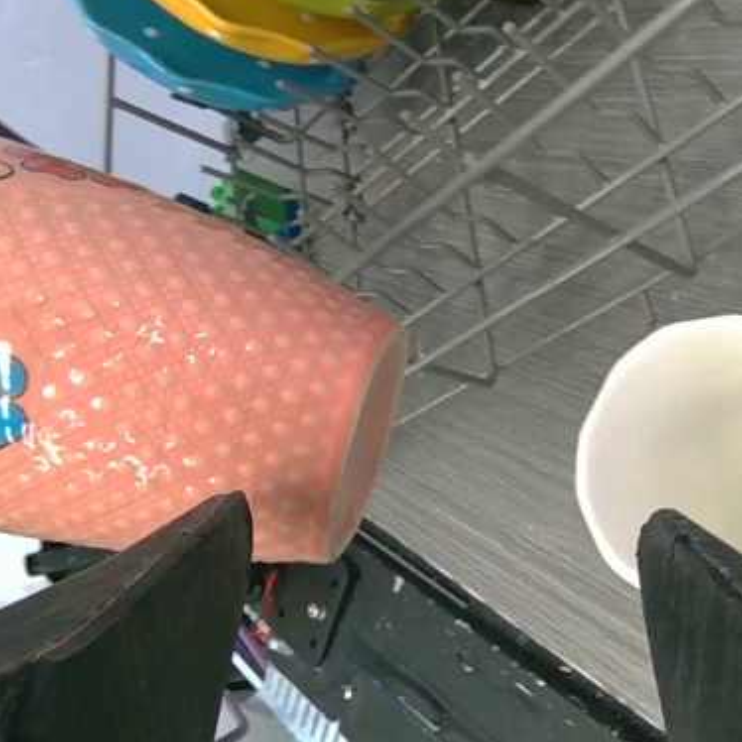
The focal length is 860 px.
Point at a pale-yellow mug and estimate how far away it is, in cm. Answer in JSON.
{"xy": [741, 435], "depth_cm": 29.8}
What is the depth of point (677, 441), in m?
0.276
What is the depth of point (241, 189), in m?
0.586
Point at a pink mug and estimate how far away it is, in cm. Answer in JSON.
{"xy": [64, 362], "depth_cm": 14.5}
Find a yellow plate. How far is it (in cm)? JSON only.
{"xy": [221, 4], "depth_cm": 42.6}
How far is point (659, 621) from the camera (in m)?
0.135
